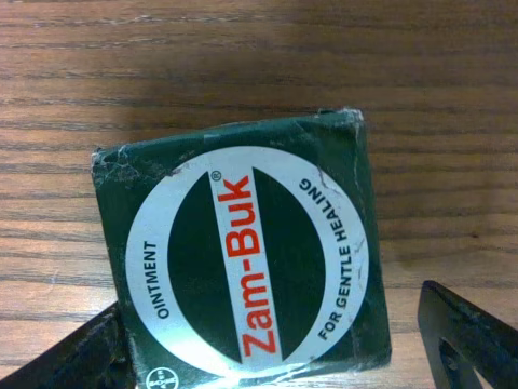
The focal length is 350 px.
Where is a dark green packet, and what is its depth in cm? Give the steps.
Pixel: (235, 201)
Edge pixels: (113, 272), (376, 235)
Span in the image = sqrt((376 - 113)**2 + (272 - 235)**2) = 266 px
Actual span ~ 5.7 cm
Distance = focal length * actual span / span in the image = 350 * 5.7 / 266 = 7.5 cm
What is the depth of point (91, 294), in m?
0.11
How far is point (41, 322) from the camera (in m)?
0.11
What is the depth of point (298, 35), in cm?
9.8
